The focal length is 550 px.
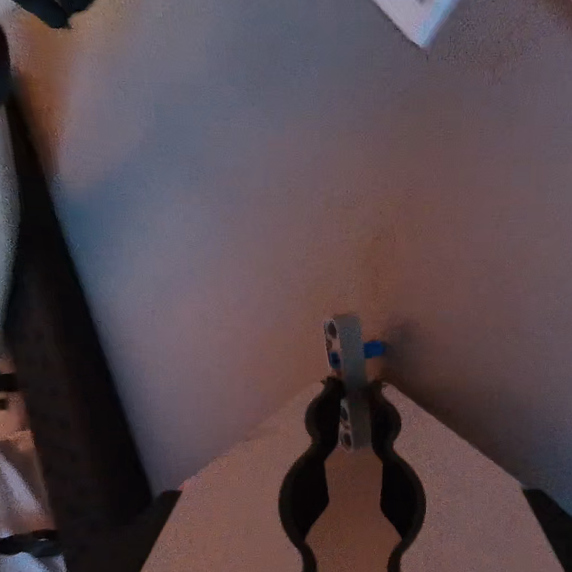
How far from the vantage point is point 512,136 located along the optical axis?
132 mm

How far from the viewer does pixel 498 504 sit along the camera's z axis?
8.1 centimetres

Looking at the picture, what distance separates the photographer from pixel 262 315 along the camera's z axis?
0.205 meters

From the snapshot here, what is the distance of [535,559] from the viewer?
0.227 ft

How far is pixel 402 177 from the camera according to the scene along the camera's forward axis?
158mm

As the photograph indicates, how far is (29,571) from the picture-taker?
367 millimetres

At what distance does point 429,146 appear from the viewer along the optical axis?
152 millimetres

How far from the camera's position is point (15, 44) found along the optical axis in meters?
0.479
